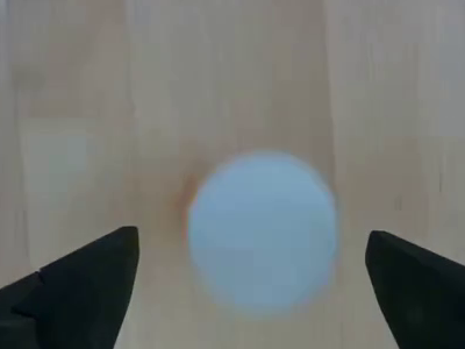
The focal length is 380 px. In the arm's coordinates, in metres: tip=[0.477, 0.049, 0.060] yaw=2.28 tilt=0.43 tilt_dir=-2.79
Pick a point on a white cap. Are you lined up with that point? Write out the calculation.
White cap: at (263, 230)
Going straight down, the gripper lands at: (254, 246)
Error right in the image: about 0.002 m
Error up in the image: about 0.004 m
Image right, in the arm's axes = (cos(yaw), sin(yaw)) = (cos(2.28), sin(2.28)) = (-0.651, 0.759)
Image up, in the arm's axes = (-sin(yaw), cos(yaw)) = (-0.759, -0.651)
Move = error right * image right + error up * image up = 0.002 * (-0.651, 0.759) + 0.004 * (-0.759, -0.651) = (-0.004, -0.001) m
Target = tip + move = (0.477, 0.049) + (-0.004, -0.001) = (0.473, 0.048) m
Length of the move = sqrt((-0.004)^2 + (-0.001)^2) = 0.004 m
Lined up (within 0.02 m)? 0.004 < 0.02, so yes
